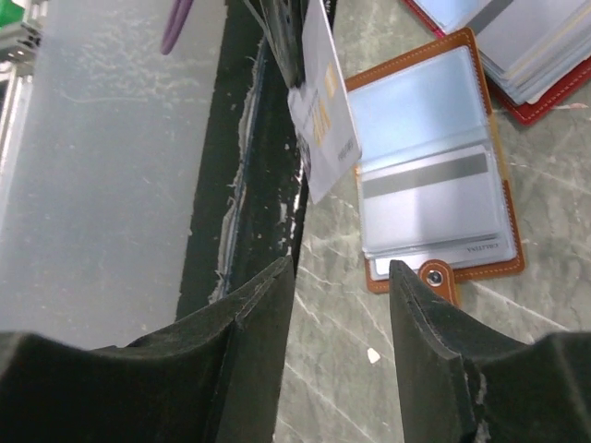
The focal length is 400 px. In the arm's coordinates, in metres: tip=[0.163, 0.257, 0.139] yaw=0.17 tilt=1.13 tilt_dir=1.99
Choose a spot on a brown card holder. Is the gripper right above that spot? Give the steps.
Brown card holder: at (460, 39)
Going straight down, the gripper lands at: (437, 282)
Error right in the picture ≈ 0.029 m
Error up in the picture ≈ 0.150 m
Picture right, in the arm's axes = (cos(yaw), sin(yaw)) = (cos(0.17), sin(0.17)) = (0.986, 0.169)
Picture up, in the arm's axes = (-sin(yaw), cos(yaw)) = (-0.169, 0.986)
Move = error right × picture right + error up × picture up = 0.029 × (0.986, 0.169) + 0.150 × (-0.169, 0.986) = (0.003, 0.153) m
Goal = tip + move = (0.163, 0.257) + (0.003, 0.153) = (0.166, 0.410) m
Length of the move = √(0.003² + 0.153²) = 0.153 m
Lined up (within 0.02 m)? 0.153 ≥ 0.02, so no
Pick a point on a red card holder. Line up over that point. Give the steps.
Red card holder: at (527, 113)
Going straight down, the gripper lands at: (437, 282)
Error right in the picture ≈ 0.063 m
Error up in the picture ≈ 0.101 m
Picture right, in the arm's axes = (cos(yaw), sin(yaw)) = (cos(0.17), sin(0.17)) = (0.986, 0.169)
Picture up, in the arm's axes = (-sin(yaw), cos(yaw)) = (-0.169, 0.986)
Move = error right × picture right + error up × picture up = 0.063 × (0.986, 0.169) + 0.101 × (-0.169, 0.986) = (0.045, 0.110) m
Goal = tip + move = (0.163, 0.257) + (0.045, 0.110) = (0.208, 0.367) m
Length of the move = √(0.045² + 0.110²) = 0.119 m
Already lined up (within 0.02 m)? 0.119 ≥ 0.02, so no
